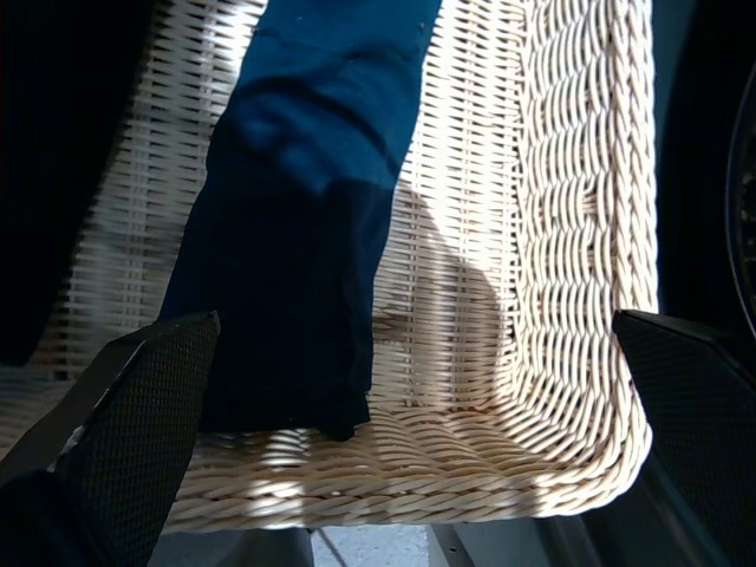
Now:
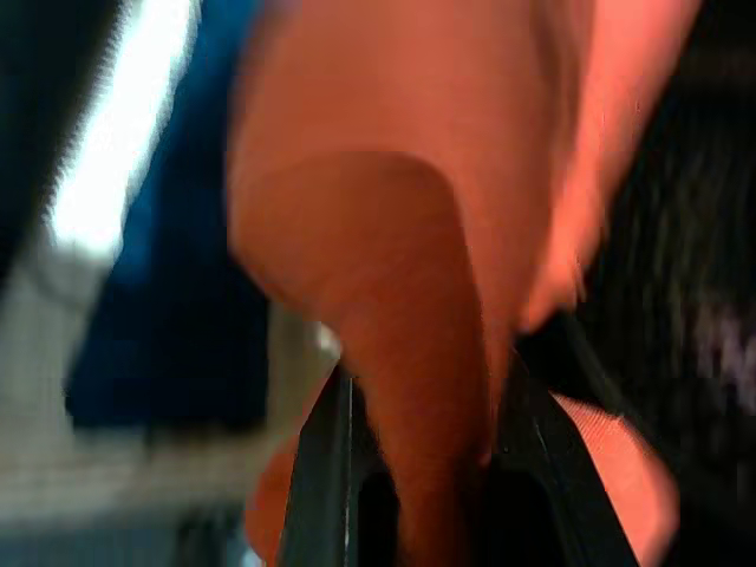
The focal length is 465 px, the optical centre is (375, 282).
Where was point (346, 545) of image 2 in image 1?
on the gripper
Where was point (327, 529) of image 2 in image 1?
on the gripper
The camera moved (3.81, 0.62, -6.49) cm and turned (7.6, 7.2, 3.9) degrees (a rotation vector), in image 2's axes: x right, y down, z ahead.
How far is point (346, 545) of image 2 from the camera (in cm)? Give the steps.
Same point in image 1: it moves with the camera, so can't triangulate
Depth ≈ 6.1 cm
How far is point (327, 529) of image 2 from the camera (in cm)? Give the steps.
Same point in image 1: it moves with the camera, so can't triangulate
Depth ≈ 6.2 cm
